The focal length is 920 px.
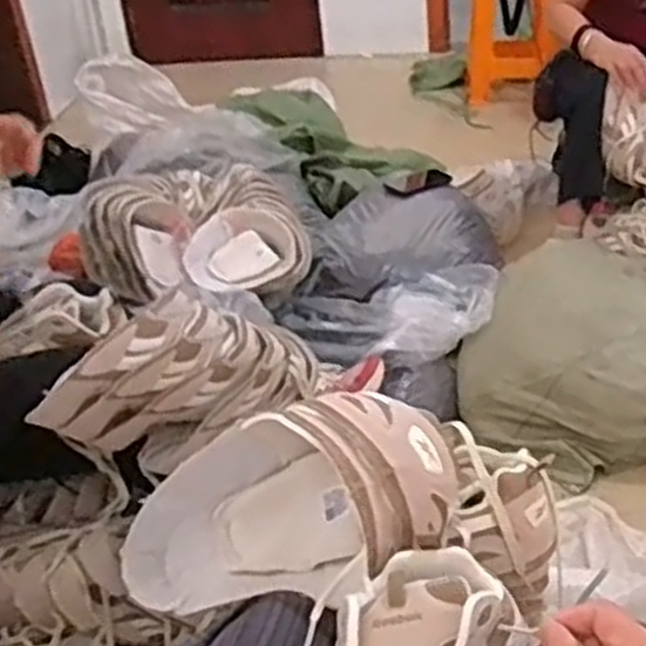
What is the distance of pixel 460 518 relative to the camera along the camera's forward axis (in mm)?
677

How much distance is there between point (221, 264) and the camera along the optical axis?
168.9cm

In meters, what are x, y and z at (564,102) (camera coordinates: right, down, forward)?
(0.539, -0.483, 2.058)

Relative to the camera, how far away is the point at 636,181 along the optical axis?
184.5cm

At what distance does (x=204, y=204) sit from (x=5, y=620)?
980 mm

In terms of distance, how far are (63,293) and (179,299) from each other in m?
0.233

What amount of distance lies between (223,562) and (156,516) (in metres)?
0.063

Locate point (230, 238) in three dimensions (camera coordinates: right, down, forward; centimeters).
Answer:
(-15.5, -14.3, 173.3)

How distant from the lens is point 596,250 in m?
1.638

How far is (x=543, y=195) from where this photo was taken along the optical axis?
231.3 cm

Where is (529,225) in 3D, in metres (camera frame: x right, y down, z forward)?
(0.506, -0.235, 2.241)

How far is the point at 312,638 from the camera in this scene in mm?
598

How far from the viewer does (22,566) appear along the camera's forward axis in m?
1.128

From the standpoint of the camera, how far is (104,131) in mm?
2542

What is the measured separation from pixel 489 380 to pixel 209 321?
57.0 centimetres

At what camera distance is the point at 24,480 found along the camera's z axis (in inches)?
48.67
